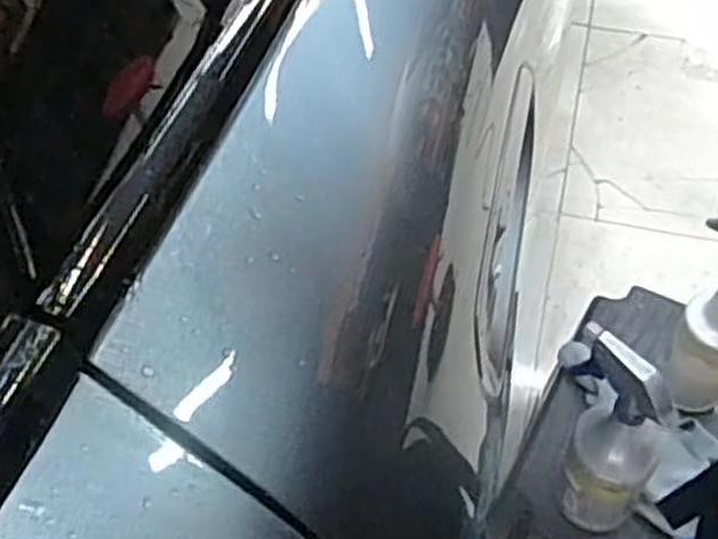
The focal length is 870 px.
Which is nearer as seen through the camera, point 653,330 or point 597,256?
point 653,330

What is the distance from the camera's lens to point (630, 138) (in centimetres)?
195.3

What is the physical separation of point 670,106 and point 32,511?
2.00 meters

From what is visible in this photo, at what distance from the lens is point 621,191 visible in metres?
1.86

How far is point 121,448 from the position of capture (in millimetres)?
282

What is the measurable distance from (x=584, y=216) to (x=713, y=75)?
0.62 metres

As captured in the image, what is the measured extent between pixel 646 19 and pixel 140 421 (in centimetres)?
219.1

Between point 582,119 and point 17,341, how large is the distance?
184.8cm

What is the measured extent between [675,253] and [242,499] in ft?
5.36

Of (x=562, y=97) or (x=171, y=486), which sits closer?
(x=171, y=486)

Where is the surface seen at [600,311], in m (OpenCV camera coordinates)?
(0.336, 0.059, 1.199)

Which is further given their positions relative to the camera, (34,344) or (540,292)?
(540,292)

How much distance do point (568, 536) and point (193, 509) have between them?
826 millimetres

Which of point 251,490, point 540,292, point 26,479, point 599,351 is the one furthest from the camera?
point 540,292

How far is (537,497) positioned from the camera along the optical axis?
103.7 centimetres

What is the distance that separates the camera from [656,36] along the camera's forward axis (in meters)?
2.15

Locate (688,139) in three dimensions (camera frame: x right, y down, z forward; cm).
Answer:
(75.6, -29.8, 196.9)

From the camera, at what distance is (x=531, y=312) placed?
1.68 metres

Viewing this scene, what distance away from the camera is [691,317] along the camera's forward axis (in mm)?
976

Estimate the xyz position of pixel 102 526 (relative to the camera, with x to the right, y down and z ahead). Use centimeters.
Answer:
(-7.8, 7.8, 26.8)

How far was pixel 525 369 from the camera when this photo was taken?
5.408 feet

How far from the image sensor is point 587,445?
2.955 feet

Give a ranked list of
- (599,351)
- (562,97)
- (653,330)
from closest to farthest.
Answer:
(599,351) < (653,330) < (562,97)
